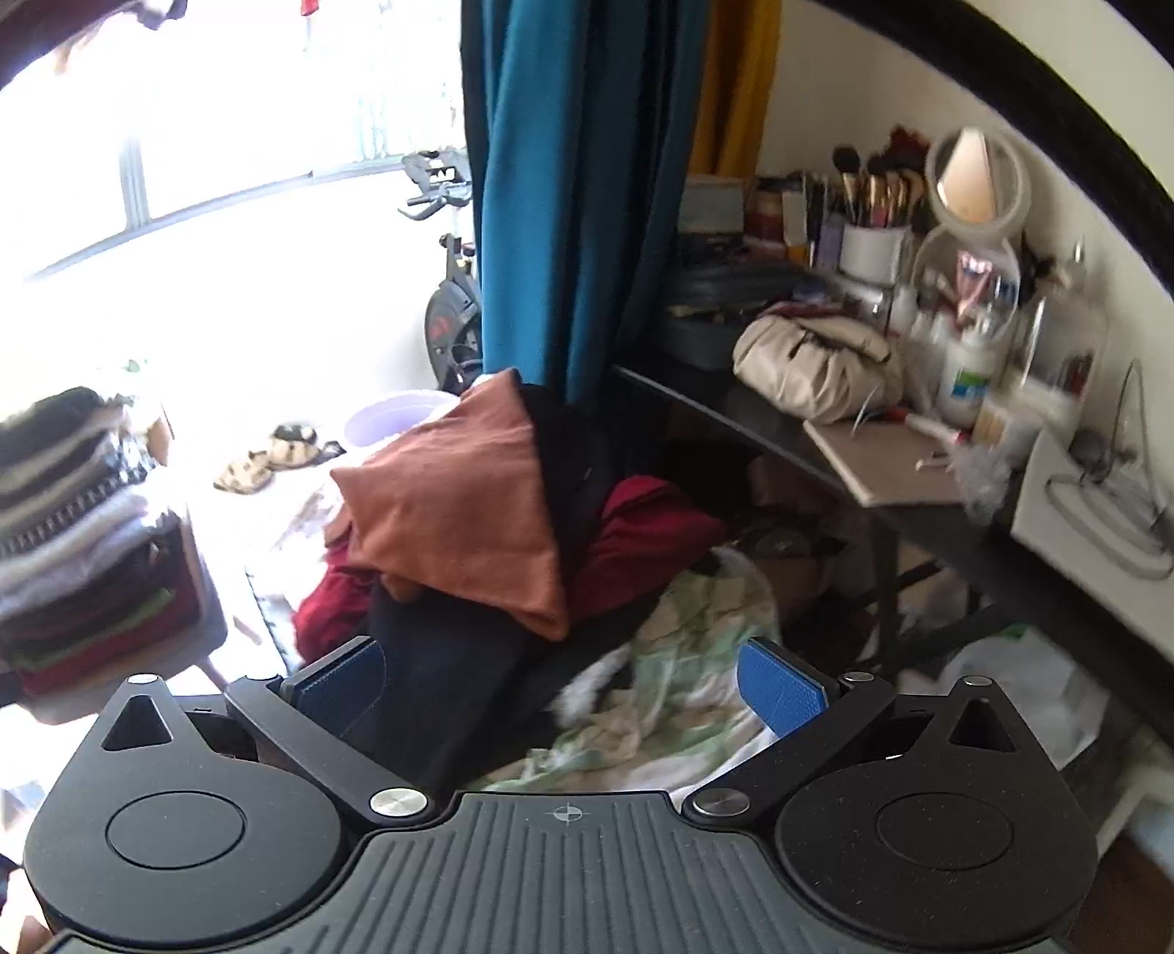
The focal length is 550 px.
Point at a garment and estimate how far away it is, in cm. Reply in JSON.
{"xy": [654, 534], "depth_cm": 63.0}
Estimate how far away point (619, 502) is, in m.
0.66
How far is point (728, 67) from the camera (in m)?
0.66
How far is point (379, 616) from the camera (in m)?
0.59
